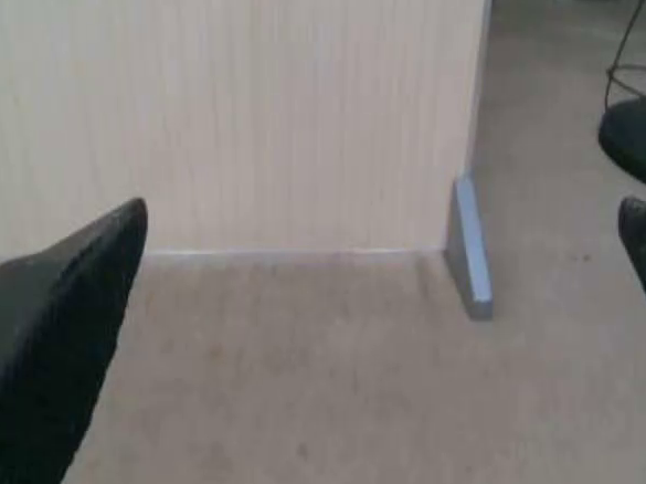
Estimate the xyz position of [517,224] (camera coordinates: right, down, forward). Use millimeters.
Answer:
(346, -23, 949)

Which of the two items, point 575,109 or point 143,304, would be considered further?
point 575,109

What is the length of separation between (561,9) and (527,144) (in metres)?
1.186

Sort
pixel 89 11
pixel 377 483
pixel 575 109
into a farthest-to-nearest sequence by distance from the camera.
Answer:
pixel 575 109 → pixel 89 11 → pixel 377 483

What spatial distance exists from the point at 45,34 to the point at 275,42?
0.295 meters

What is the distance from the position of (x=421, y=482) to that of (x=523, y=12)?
1.817 m

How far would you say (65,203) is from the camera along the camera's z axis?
805 mm

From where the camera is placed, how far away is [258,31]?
70.0cm

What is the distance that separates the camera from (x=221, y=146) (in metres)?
0.775

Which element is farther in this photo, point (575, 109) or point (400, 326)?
point (575, 109)

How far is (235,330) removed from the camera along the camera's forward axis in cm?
73.9

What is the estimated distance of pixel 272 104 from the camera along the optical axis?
0.750 metres

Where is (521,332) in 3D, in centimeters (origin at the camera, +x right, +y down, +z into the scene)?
(27.9, 9.4, 75.1)

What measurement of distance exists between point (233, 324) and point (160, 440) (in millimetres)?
172

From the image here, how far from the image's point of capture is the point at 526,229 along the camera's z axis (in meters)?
0.944

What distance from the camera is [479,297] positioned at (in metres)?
0.759

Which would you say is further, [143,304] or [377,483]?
[143,304]

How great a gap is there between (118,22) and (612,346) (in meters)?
0.738

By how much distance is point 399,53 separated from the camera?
0.724 m

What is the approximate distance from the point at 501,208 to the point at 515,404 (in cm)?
39.7

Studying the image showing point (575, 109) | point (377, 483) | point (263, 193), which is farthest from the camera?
point (575, 109)

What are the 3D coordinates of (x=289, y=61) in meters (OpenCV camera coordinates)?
(-0.044, -0.184, 0.722)

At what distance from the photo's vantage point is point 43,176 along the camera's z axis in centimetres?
78.4
